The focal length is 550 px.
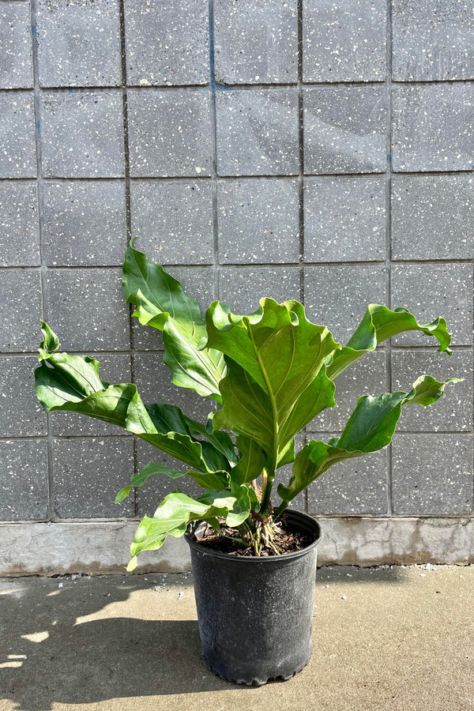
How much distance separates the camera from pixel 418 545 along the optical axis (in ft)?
7.43

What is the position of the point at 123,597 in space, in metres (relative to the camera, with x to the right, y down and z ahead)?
(-0.44, 0.93, 2.11)

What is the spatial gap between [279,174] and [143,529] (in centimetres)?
146

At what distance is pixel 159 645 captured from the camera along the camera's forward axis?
1.81m

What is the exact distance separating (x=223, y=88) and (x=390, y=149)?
69cm

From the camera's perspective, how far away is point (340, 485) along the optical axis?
2236mm

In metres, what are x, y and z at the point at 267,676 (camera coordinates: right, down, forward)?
(0.09, 0.96, 1.65)

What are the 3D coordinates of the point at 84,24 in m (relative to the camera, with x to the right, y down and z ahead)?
(-0.58, -1.26, 2.08)

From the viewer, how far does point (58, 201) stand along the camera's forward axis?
215 centimetres

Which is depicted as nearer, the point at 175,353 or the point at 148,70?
the point at 175,353

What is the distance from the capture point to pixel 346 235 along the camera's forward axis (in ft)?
7.09

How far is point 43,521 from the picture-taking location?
2248 millimetres

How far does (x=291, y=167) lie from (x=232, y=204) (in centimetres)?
27

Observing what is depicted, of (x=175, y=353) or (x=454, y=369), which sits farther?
(x=454, y=369)

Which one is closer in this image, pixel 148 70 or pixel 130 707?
pixel 130 707

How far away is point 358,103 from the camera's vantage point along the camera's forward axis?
6.93ft

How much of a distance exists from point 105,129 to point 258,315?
127 centimetres

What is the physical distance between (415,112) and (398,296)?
709 mm

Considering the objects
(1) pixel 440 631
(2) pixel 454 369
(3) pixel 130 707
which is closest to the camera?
(3) pixel 130 707

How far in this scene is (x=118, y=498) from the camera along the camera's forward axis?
1626mm

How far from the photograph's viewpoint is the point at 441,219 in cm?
216

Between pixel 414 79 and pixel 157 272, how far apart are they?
4.05ft

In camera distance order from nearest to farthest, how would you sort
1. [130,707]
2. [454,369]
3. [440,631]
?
1. [130,707]
2. [440,631]
3. [454,369]
